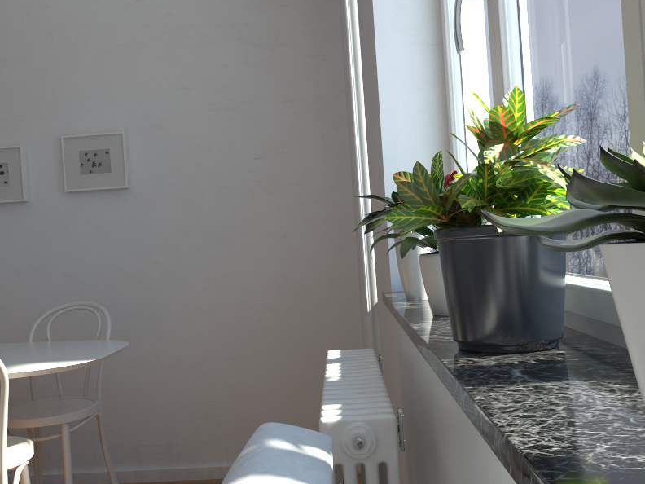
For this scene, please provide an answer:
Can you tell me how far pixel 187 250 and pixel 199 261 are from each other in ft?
0.26

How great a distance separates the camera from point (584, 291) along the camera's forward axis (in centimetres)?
115

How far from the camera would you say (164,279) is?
138 inches

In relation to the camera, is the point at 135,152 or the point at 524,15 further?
the point at 135,152

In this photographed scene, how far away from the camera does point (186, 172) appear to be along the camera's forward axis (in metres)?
3.52

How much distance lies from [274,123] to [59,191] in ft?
3.67

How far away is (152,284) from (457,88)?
1883mm

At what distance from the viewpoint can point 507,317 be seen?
1020mm

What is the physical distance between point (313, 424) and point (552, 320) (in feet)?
8.56

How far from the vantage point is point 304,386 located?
350 cm

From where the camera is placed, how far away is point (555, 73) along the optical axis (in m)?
1.35

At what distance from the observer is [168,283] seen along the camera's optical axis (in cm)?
352

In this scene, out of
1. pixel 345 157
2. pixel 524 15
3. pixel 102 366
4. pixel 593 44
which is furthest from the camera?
pixel 345 157

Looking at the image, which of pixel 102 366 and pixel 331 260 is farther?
pixel 331 260

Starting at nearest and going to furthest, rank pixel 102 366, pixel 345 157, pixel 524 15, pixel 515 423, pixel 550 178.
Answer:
pixel 515 423 → pixel 550 178 → pixel 524 15 → pixel 102 366 → pixel 345 157

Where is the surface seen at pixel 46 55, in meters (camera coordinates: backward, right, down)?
(-3.53, -1.37, -0.92)

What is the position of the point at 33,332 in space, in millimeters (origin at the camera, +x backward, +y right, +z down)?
(-3135, -1269, 399)

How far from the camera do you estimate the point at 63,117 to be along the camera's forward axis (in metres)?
3.53

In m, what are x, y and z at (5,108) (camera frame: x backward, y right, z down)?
(-3.54, -1.57, -0.66)

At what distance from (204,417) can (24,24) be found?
2.14 metres

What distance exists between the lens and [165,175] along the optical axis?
138 inches

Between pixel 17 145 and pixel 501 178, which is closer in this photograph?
pixel 501 178

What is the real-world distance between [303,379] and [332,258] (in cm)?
60
